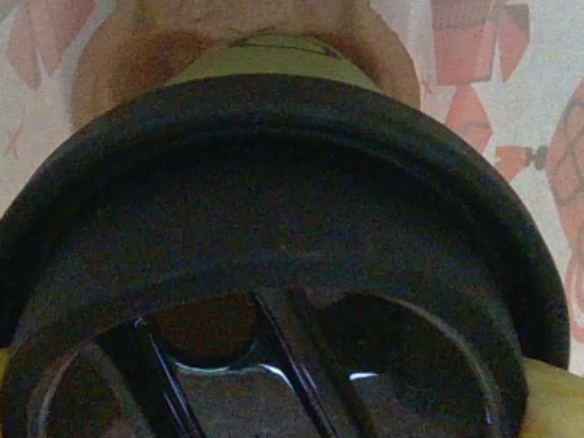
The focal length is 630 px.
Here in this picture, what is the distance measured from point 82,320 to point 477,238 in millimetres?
53

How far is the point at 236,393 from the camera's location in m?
0.083

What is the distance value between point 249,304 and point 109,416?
2.2 centimetres

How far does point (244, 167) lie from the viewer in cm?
7.7

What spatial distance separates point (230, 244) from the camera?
0.217ft

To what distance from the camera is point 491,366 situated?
7.6 centimetres

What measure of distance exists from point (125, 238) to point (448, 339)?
1.52 inches

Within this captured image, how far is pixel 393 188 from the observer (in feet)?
0.264

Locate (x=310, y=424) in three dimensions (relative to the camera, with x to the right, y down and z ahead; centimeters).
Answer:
(0.2, 2.6, 8.4)

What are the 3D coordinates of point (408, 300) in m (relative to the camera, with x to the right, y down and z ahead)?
(0.012, 0.009, 0.070)

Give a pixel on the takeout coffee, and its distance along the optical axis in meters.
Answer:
[262, 344], 0.080 meters

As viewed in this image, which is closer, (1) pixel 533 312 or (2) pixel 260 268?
(2) pixel 260 268

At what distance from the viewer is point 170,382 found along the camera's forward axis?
0.082m

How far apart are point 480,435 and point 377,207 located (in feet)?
0.105

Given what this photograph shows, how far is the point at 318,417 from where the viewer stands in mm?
84

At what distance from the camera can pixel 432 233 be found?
0.253 ft
